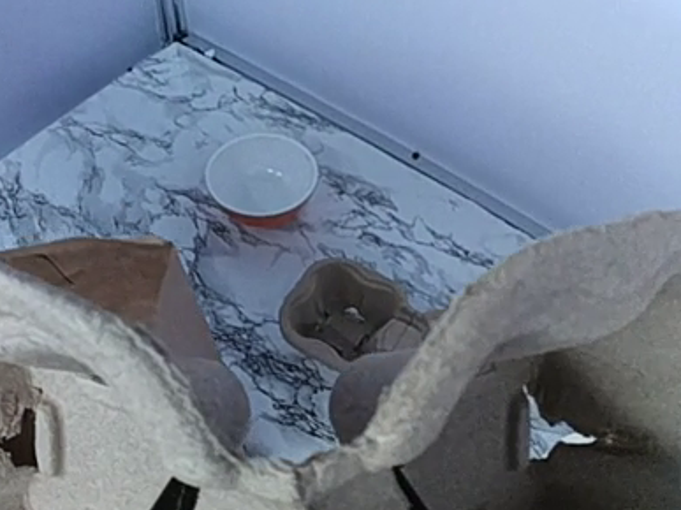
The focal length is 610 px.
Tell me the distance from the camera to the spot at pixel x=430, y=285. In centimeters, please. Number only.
62.3
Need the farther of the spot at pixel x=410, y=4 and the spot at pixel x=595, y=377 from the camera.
spot at pixel x=410, y=4
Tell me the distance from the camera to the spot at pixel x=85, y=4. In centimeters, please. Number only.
73.0
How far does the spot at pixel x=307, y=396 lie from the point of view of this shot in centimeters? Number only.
54.6
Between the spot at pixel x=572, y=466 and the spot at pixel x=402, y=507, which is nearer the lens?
spot at pixel x=402, y=507
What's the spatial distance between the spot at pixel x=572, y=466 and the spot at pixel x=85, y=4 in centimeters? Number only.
82.1
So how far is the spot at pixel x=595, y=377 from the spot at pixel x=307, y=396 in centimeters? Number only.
44.2
